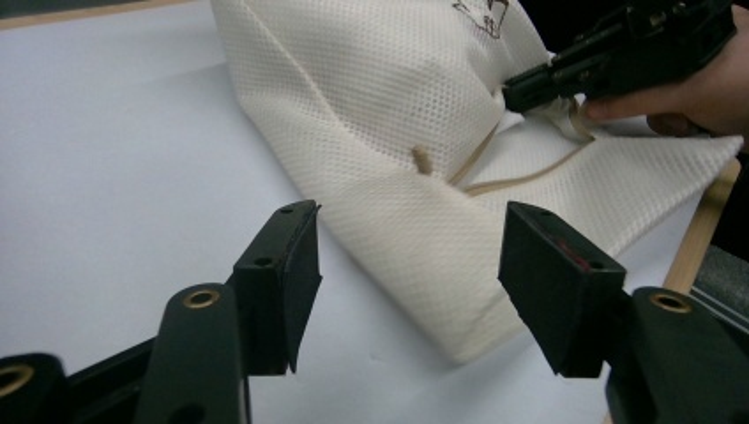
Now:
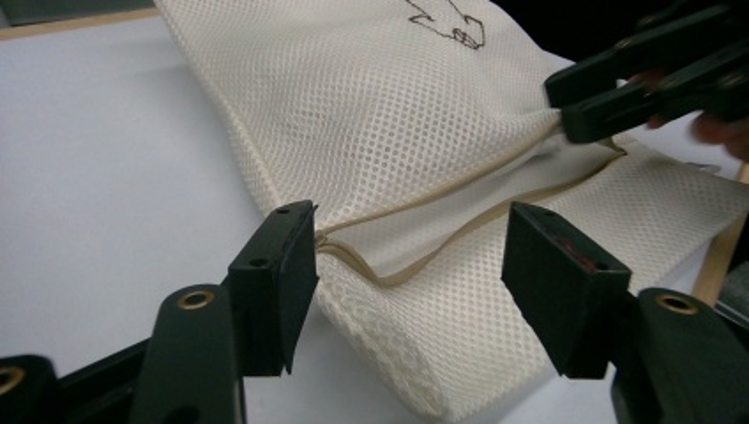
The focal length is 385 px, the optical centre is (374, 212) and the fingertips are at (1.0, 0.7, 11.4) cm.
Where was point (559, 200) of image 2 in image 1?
[544, 182]
